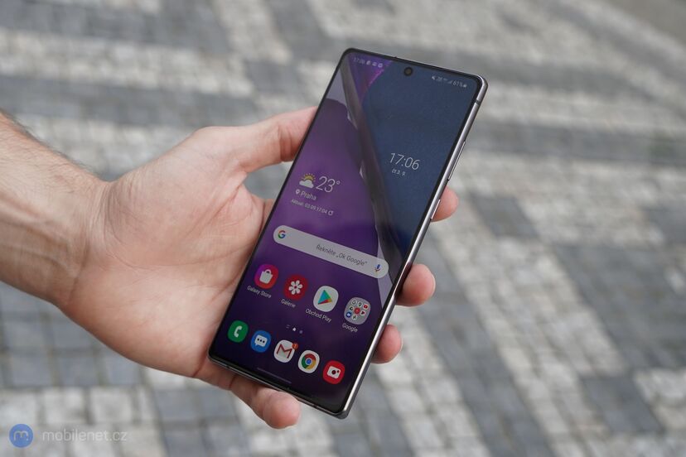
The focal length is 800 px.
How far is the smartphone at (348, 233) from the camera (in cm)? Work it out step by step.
Edge pixels: (414, 63), (274, 389)
Actual span across the view: about 16.1 cm
Span in the image = sqrt((414 - 274)^2 + (389 - 63)^2) = 355 px
Depth = focal length * actual span / span in the image = 800 * 16.1 / 355 = 36.3 cm
